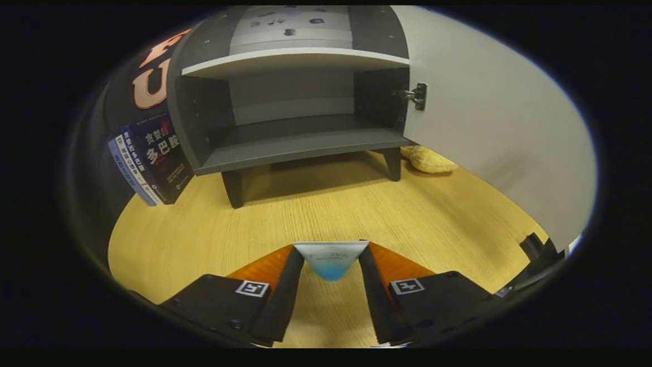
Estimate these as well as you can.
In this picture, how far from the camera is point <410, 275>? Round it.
Roughly 0.09 m

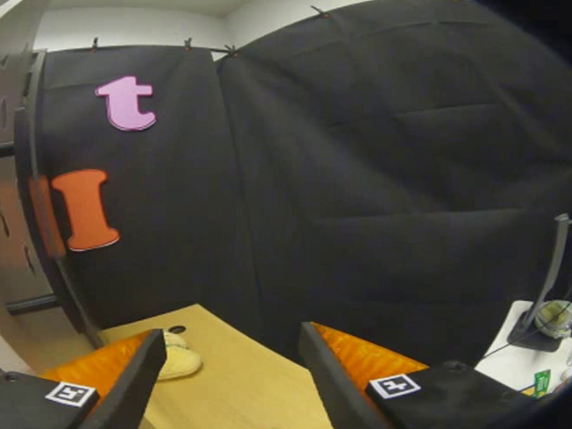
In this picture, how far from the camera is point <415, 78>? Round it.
Roughly 0.80 m

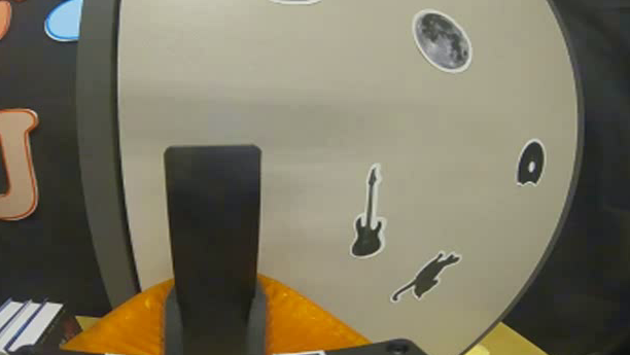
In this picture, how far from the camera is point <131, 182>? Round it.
Roughly 0.12 m

